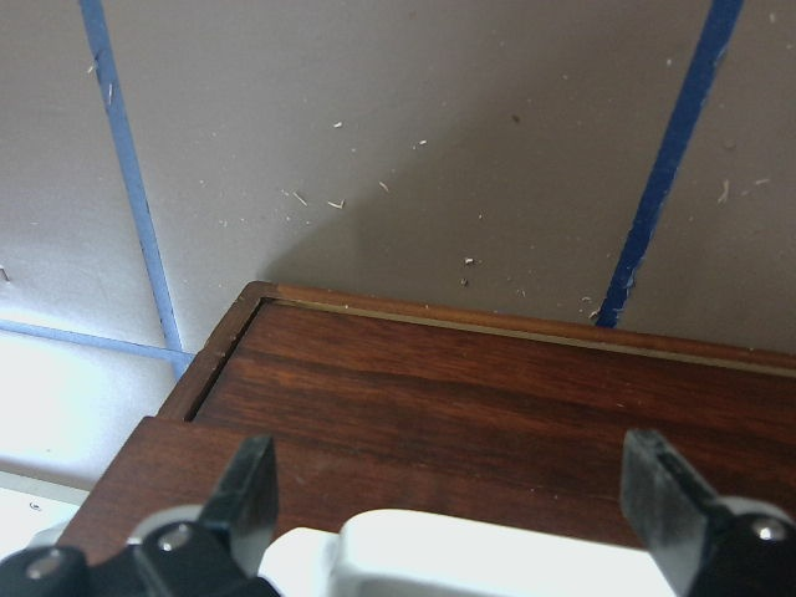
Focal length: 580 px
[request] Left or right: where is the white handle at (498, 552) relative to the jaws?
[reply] Right, as far as I can tell.
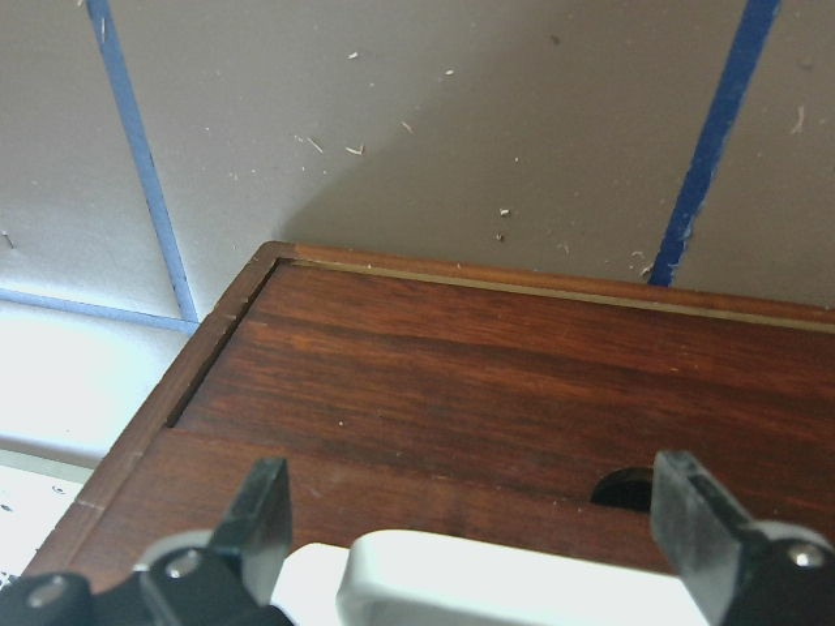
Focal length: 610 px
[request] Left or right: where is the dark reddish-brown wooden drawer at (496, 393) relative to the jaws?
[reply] Right, as far as I can tell.
